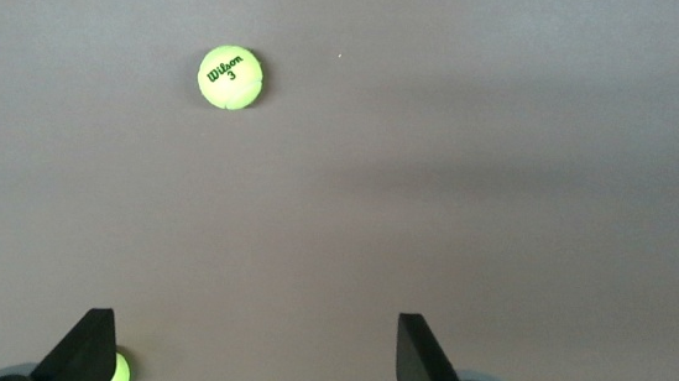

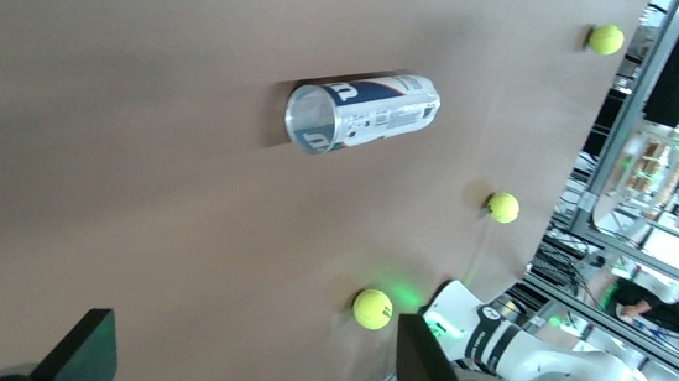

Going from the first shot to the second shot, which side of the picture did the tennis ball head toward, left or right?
right
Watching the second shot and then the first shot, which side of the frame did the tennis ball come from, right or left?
right
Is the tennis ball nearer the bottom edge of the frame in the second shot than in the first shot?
yes
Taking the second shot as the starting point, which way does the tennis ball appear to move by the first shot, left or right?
left
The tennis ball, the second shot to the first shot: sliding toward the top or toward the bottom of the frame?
toward the top
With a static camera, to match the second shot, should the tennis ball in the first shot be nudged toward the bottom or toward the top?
toward the bottom
